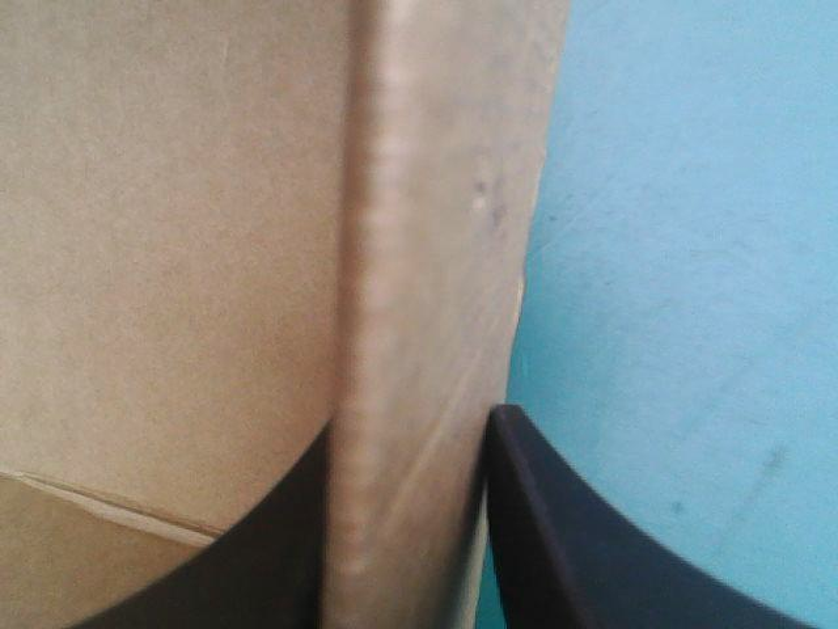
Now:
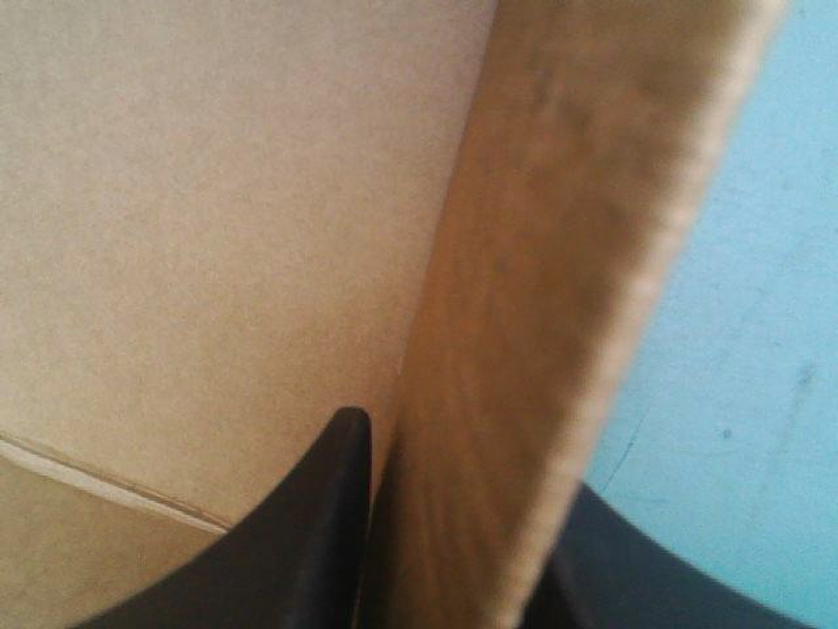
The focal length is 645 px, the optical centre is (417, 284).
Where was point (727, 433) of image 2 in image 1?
[676, 505]
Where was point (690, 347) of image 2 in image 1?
[659, 408]
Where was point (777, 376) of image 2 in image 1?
[744, 454]
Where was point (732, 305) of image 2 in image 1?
[712, 371]
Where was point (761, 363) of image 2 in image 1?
[730, 438]
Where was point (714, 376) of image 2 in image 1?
[678, 443]
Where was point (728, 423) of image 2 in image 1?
[683, 495]
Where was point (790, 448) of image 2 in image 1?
[742, 532]
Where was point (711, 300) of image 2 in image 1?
[691, 362]
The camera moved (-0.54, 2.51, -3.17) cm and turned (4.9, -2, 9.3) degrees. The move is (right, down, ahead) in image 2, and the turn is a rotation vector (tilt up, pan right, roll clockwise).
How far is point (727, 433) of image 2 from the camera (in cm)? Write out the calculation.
Same point in image 1: (676, 505)
Lens distortion: small
With the camera's turn undone = (676, 505) rotated by (-4.9, 2, -9.3) degrees = (750, 523)
Parallax in y = 523 − 433 = 90 px
Pixels from centre = 523 − 284 = 239 px
Depth = (focal length × move down − pixels from centre × move ahead) / parallax = (645 × 2.51 − 239 × (-3.17)) / 90 = (1618.95 − (-757.63)) / 90 = 2376.58 / 90 = 26.4 cm
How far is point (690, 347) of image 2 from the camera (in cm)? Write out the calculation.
Same point in image 1: (659, 408)
Lens distortion: small
With the camera's turn undone = (659, 408) rotated by (-4.9, 2, -9.3) degrees = (712, 424)
Parallax in y = 424 − 347 = 77 px
Pixels from centre = 424 − 284 = 140 px
Depth = (focal length × move down − pixels from centre × move ahead) / parallax = (645 × 2.51 − 140 × (-3.17)) / 77 = (1618.95 − (-443.8)) / 77 = 2062.75 / 77 = 26.8 cm
